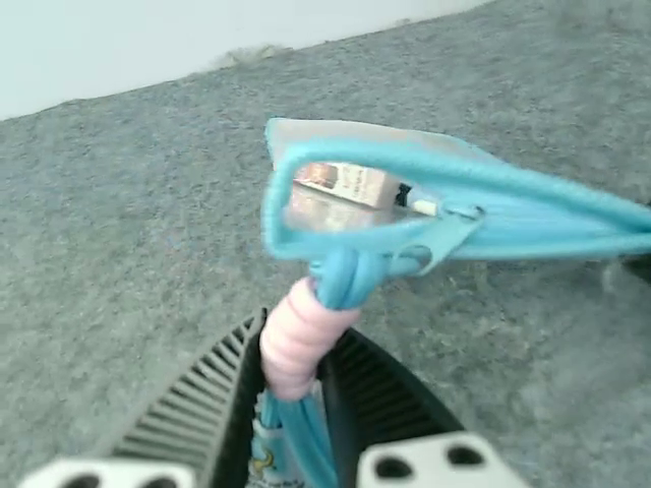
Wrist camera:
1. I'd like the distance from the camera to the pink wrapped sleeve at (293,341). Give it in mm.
~104 millimeters
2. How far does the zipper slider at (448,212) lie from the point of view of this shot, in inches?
~4.4 inches
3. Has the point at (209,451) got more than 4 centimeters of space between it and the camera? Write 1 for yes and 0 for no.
1
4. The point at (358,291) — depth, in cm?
~9.8 centimeters
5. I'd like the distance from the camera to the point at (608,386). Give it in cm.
~16.8 centimeters
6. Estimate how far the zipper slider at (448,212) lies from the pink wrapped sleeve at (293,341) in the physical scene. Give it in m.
~0.048 meters
